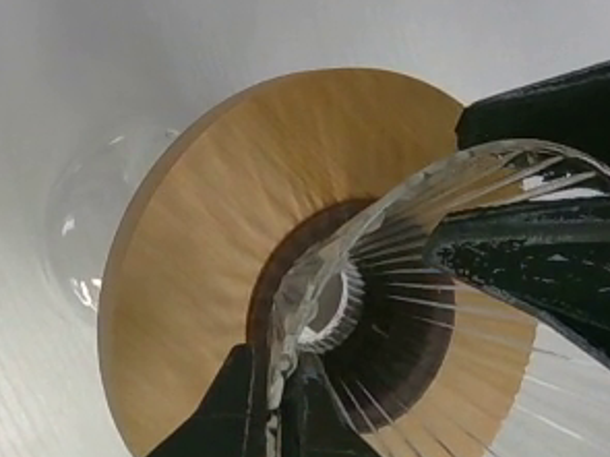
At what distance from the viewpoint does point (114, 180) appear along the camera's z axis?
302 mm

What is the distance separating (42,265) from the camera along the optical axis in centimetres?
29.3

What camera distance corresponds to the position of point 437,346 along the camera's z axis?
203 mm

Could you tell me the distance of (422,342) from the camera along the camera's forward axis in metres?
0.203

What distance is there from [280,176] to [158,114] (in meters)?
0.142

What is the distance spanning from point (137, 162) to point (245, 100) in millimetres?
139

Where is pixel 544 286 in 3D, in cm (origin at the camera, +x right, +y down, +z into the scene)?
(4.7, 1.1, 15.9)

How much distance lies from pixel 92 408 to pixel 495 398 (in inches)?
6.63

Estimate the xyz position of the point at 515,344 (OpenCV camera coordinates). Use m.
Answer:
(0.054, 0.030, 0.208)

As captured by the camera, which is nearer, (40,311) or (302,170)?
(302,170)

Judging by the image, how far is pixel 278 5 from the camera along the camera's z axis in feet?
1.061

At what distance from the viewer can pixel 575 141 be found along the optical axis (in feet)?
0.575

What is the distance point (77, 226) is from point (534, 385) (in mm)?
173

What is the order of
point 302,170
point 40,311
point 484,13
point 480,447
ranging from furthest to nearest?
point 484,13, point 40,311, point 480,447, point 302,170

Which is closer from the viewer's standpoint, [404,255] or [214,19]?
[404,255]

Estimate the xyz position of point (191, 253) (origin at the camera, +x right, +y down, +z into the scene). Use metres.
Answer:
(-0.024, 0.005, 0.170)

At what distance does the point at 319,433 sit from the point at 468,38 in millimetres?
301

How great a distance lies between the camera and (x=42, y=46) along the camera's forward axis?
282 mm

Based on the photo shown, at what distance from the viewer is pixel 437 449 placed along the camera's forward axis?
8.01 inches

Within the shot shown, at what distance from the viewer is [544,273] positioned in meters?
0.156

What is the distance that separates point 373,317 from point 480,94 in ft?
0.676

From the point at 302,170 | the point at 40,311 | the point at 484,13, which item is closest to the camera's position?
the point at 302,170
